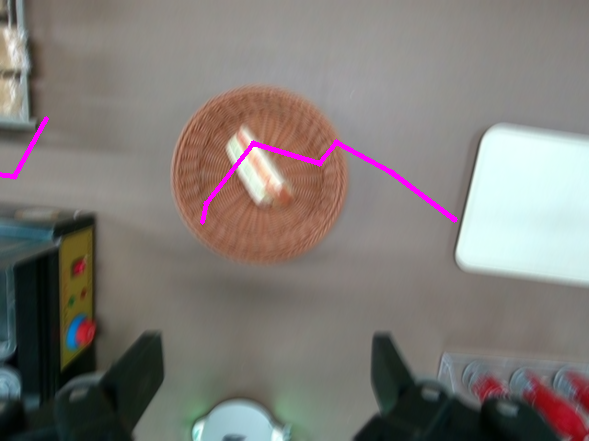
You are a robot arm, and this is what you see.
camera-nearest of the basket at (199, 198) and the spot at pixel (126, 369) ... the spot at pixel (126, 369)
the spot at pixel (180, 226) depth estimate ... 0.664 m
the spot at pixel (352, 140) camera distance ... 0.636 m
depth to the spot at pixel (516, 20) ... 0.602 m
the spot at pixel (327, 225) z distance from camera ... 0.609 m
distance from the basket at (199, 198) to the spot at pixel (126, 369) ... 0.536 m
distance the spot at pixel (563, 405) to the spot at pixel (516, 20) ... 0.668 m
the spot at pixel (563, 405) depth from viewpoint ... 0.620 m
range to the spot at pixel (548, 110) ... 0.629 m
